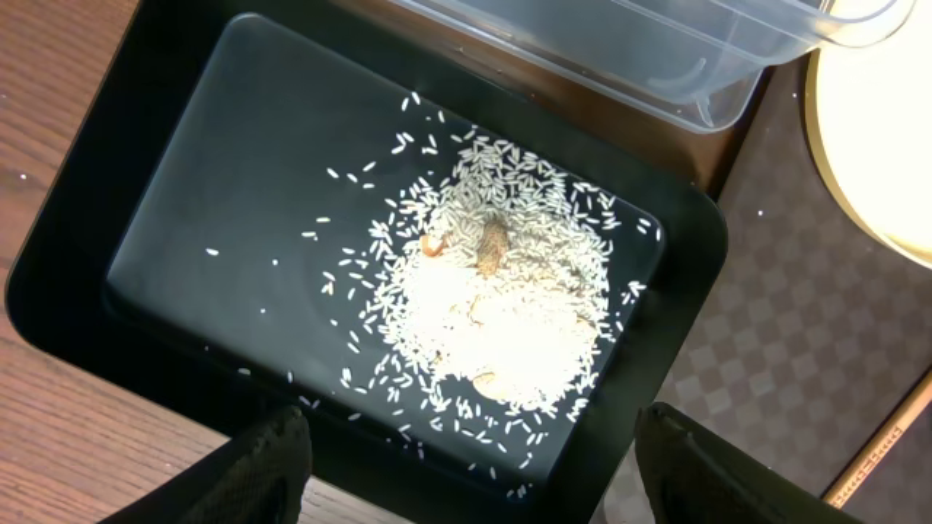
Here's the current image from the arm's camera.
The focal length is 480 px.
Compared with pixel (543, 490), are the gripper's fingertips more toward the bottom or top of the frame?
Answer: top
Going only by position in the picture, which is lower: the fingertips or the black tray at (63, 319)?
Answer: the fingertips
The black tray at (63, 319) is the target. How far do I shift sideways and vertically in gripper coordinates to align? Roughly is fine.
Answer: 186 millimeters left; 46 millimeters down
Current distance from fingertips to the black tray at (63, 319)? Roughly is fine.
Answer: 221 millimeters
